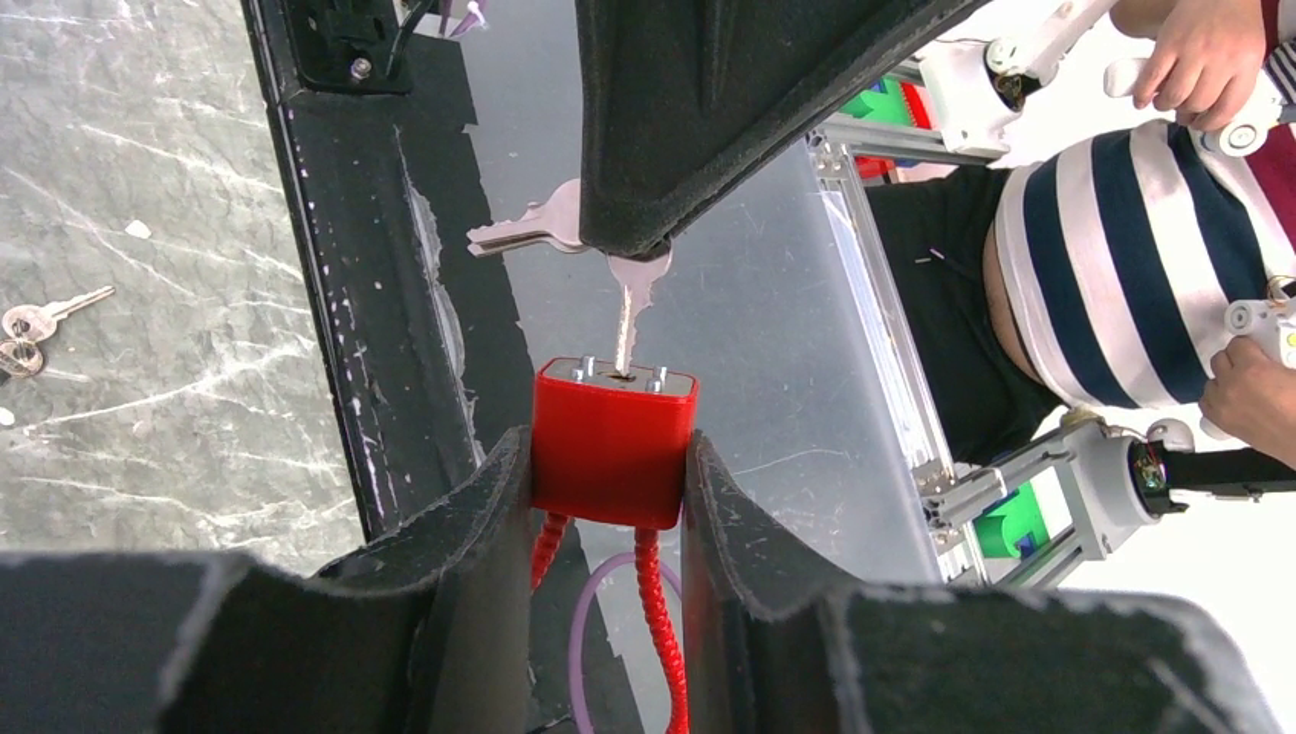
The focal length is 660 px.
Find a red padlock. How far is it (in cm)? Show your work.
Position in the image: (609, 421)
Endpoints: (596, 520), (619, 375)
Apparent size = sqrt((619 - 596)^2 + (520 - 375)^2) = 147 px
Real size: about 3.1 cm
Depth = focal length * real size / apparent size = 660 * 3.1 / 147 = 13.9 cm
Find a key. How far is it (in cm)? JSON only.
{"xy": [38, 321], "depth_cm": 30.4}
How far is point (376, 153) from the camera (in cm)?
42.1
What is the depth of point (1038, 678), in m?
0.031
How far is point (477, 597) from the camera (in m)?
0.071
